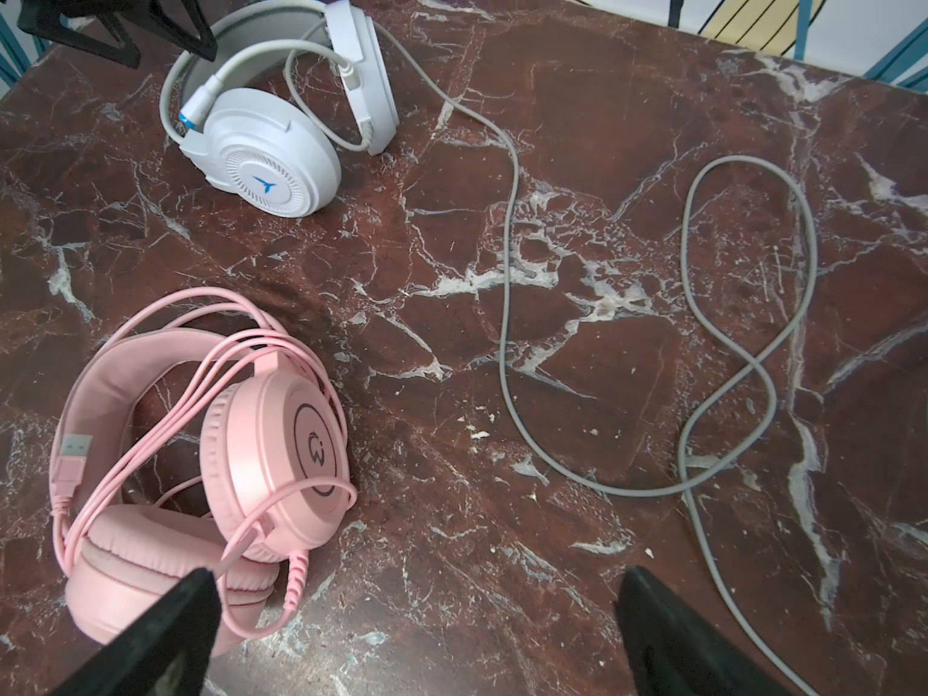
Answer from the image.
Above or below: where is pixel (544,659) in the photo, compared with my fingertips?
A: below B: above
A
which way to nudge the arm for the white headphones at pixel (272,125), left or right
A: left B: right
A
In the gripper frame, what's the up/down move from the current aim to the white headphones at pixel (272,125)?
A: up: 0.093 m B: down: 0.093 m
A
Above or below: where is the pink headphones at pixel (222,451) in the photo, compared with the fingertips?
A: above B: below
A
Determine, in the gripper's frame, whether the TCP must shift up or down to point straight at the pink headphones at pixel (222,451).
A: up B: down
B
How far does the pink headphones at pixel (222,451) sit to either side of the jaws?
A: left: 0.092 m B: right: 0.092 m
A
